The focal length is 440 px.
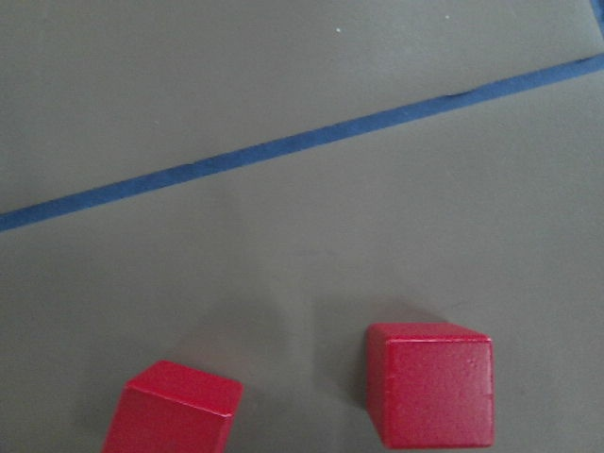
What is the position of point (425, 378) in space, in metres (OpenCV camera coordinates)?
(0.057, 0.069, 0.203)

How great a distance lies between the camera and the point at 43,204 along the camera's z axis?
25.6 cm

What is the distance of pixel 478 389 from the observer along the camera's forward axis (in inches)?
7.98

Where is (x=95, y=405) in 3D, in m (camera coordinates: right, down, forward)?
(-0.117, 0.100, 0.248)

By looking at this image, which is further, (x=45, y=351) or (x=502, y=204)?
(x=502, y=204)

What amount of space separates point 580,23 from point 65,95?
331 mm

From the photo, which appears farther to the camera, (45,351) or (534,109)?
(534,109)

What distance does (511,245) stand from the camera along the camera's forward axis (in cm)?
26.9

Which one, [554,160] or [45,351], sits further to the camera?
[554,160]

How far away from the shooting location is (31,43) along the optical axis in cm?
26.6

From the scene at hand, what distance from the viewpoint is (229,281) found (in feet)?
0.846

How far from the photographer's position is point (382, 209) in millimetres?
267

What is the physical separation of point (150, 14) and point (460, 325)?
0.880ft

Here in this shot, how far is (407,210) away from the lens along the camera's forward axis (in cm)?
26.8

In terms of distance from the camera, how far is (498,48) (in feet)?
0.923

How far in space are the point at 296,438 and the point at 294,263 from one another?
100 mm

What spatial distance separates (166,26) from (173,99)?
0.047 metres

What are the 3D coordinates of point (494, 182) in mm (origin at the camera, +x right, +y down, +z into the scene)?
(119, -29, 272)

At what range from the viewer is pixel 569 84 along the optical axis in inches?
11.06

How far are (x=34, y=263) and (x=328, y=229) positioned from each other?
17.2 cm

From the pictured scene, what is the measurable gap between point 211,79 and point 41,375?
19.8 cm
